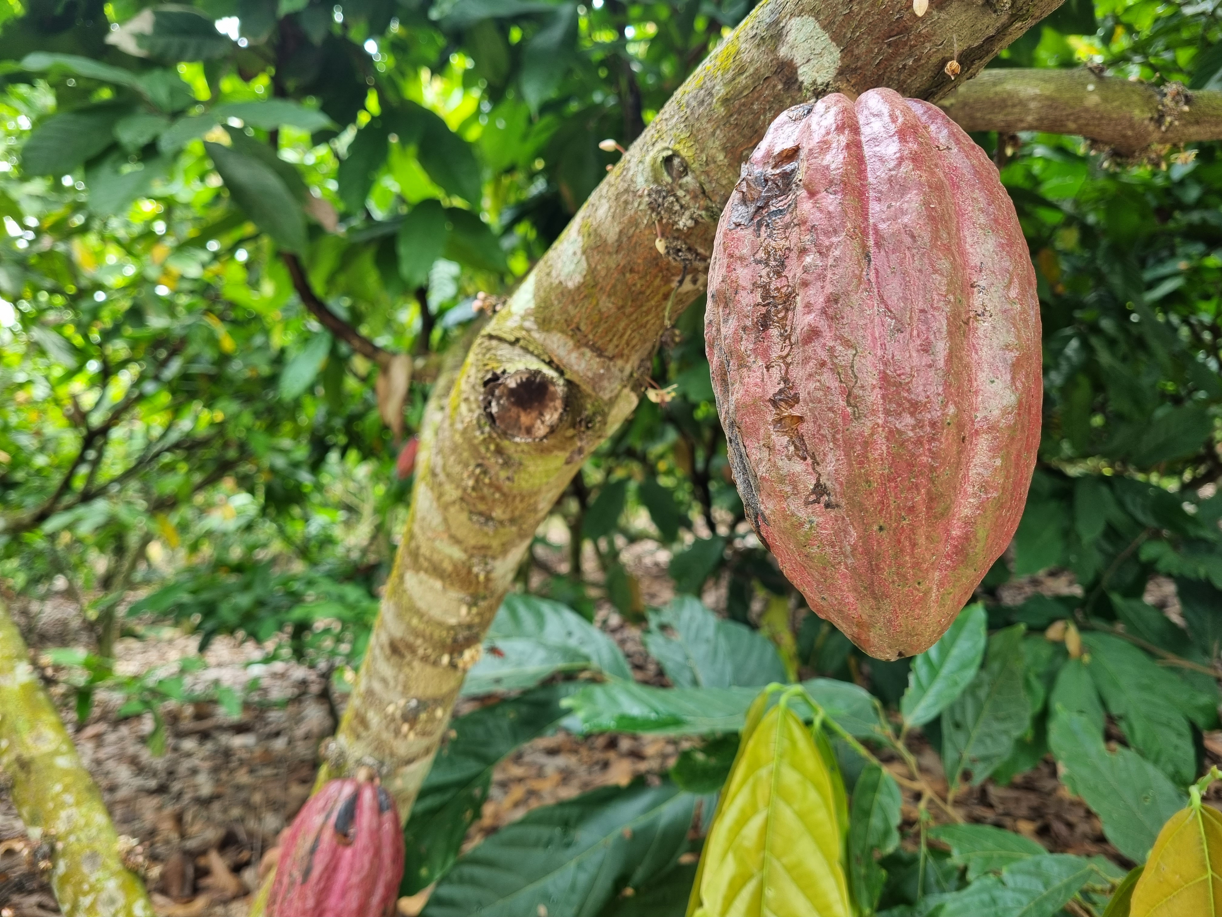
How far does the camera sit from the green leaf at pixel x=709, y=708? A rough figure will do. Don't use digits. Four hundred seventy-nine millimetres
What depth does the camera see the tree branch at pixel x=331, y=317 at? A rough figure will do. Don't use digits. Seven hundred seventy-two millimetres
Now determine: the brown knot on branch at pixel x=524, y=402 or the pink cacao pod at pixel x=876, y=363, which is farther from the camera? The brown knot on branch
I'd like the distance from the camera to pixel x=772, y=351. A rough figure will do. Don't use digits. Two hundred thirty-two millimetres
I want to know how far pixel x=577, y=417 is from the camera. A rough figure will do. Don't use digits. Three hundred fifty-eight millimetres
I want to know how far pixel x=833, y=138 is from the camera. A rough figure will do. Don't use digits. Two hundred thirty-eight millimetres
